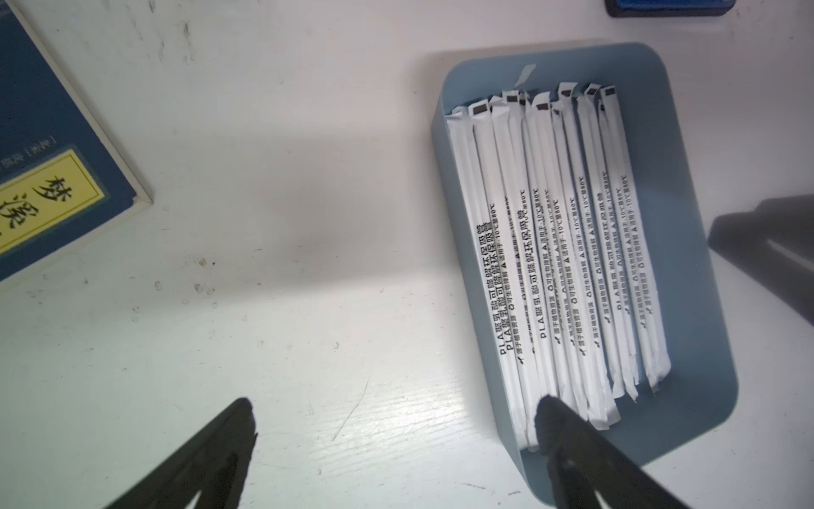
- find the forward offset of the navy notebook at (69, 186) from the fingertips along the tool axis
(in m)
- roughly 0.095 metres
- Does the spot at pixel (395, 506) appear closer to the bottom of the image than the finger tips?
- yes
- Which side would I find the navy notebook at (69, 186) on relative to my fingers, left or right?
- left
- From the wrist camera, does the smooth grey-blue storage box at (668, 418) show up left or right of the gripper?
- right
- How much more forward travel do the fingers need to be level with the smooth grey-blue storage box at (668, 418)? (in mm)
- roughly 77 millimetres
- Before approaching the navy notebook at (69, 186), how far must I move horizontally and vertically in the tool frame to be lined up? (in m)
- 0.186 metres left, 0.047 metres up
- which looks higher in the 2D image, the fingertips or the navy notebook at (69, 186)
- the navy notebook at (69, 186)
